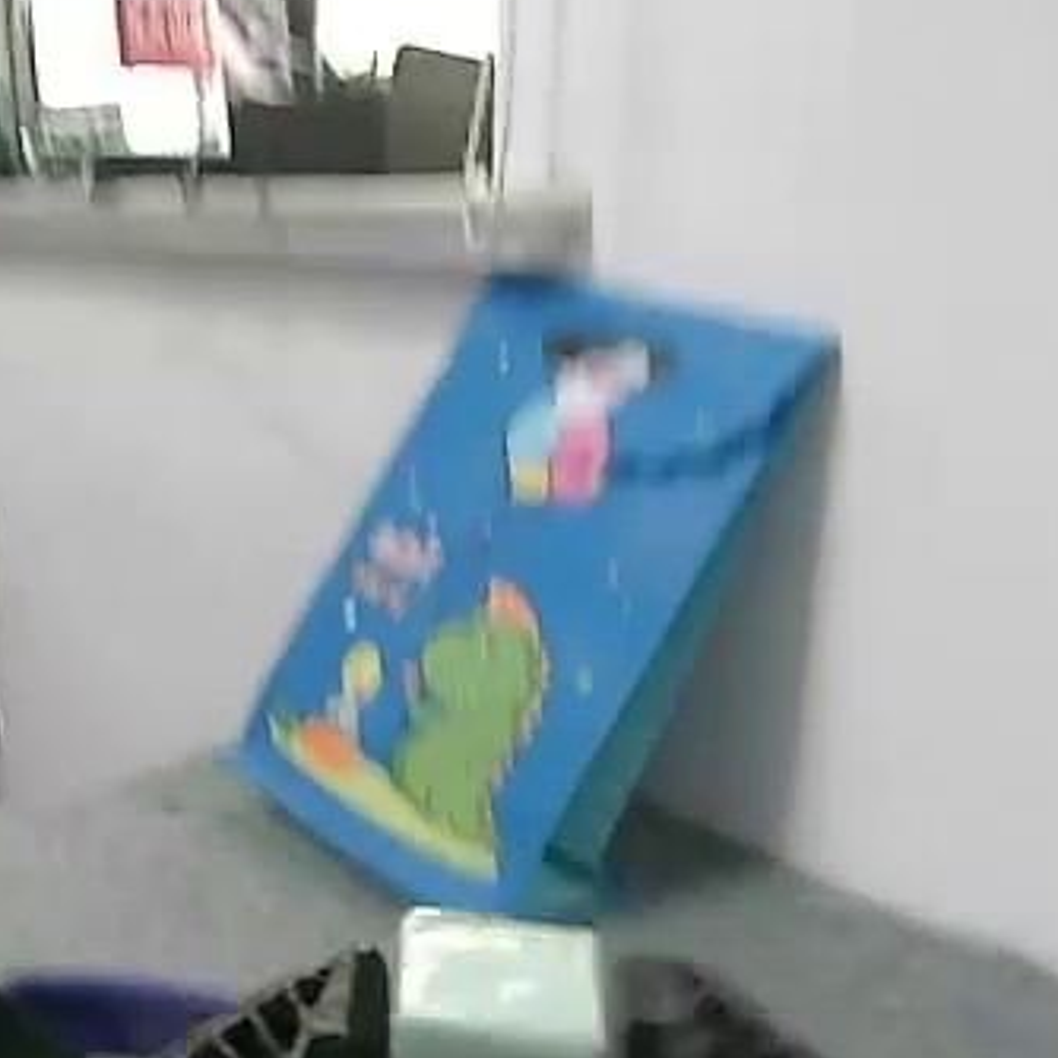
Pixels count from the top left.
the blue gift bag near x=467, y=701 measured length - 23.5 cm
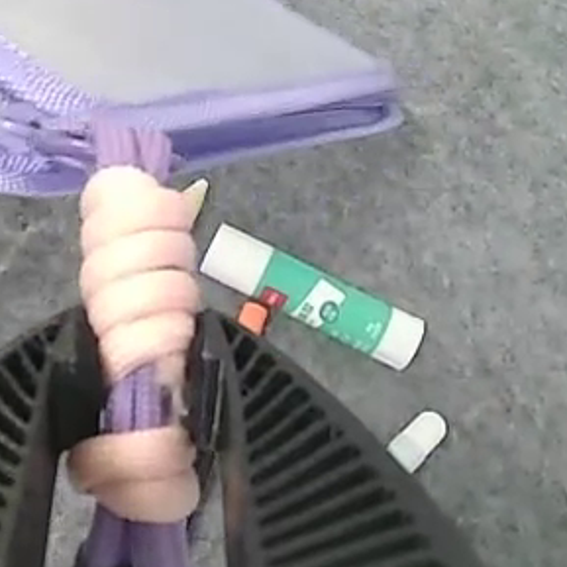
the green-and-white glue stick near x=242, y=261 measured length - 8.2 cm
